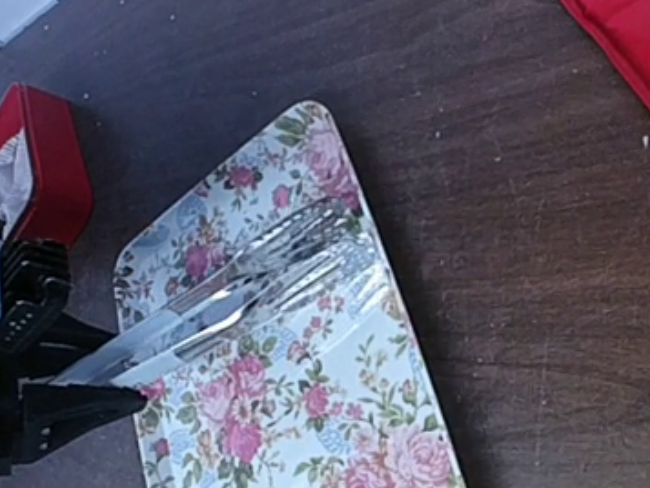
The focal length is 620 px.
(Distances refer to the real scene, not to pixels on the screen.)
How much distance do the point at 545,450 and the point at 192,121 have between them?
1.080 feet

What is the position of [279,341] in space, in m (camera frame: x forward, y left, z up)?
(0.341, 0.025, -0.054)

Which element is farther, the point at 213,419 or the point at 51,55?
the point at 51,55

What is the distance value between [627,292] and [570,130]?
7.7cm

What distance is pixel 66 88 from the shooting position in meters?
0.60

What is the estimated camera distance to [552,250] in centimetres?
25.8

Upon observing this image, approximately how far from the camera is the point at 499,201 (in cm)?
27.8

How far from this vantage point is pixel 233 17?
17.29 inches

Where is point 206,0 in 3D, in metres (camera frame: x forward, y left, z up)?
(0.468, 0.095, 0.197)

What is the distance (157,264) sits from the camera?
0.43 meters

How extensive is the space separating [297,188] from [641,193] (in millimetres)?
192

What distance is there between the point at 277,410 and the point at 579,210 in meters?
0.19

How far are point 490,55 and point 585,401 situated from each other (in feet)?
0.56

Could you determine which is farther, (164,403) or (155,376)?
(164,403)

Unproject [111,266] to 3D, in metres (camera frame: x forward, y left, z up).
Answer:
(0.472, 0.169, -0.019)

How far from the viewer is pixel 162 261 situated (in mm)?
424

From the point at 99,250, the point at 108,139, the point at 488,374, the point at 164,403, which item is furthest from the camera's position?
the point at 108,139

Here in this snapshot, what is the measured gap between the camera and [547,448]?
9.48 inches

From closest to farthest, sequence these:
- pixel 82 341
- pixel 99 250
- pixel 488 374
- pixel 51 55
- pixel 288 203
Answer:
1. pixel 488 374
2. pixel 82 341
3. pixel 288 203
4. pixel 99 250
5. pixel 51 55

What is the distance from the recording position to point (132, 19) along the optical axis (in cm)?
54.6

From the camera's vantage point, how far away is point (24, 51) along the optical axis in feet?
2.39

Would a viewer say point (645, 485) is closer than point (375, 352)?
Yes

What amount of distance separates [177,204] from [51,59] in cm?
38.7
